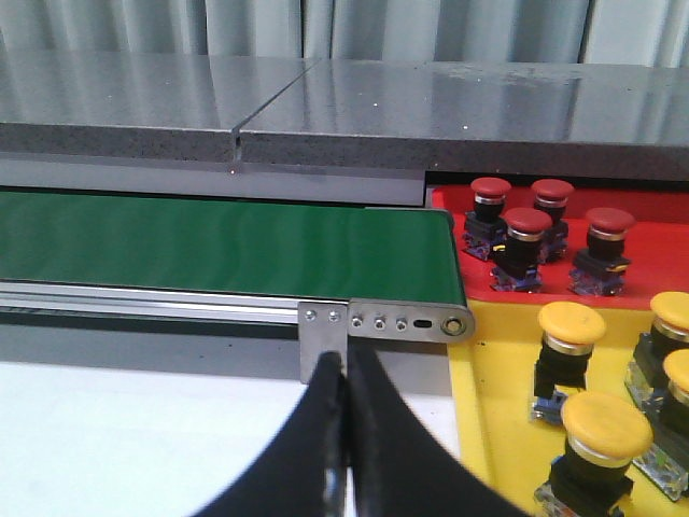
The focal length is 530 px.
**Question:** Of pixel (598, 481) and pixel (522, 213), which lies nearer to the camera?
**Answer:** pixel (598, 481)

**Question:** In terms of distance from the camera, does pixel (589, 67) exceed pixel (430, 196)?
**Answer:** yes

**Question:** Pixel (309, 60) is less than 500 mm from camera, true?
**Answer:** no

**Question:** Depth to pixel (439, 476), please. Give it in mm. Just the number.
**Answer:** 68

**Question:** Please give distance of pixel (589, 67) from pixel (121, 289). Give it in mm. Just the number.
**Answer:** 1070

**Question:** What's the depth of pixel (121, 289) in this frame? Give it in mm. Just the number.
**Answer:** 357

